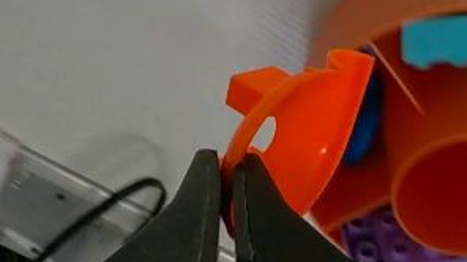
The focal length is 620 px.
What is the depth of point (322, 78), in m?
0.154
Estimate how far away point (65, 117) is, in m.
0.407
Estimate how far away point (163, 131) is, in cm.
40.1
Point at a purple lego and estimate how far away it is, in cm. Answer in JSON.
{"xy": [376, 240], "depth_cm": 29.4}
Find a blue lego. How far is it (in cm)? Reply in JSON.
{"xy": [442, 38], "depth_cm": 25.0}
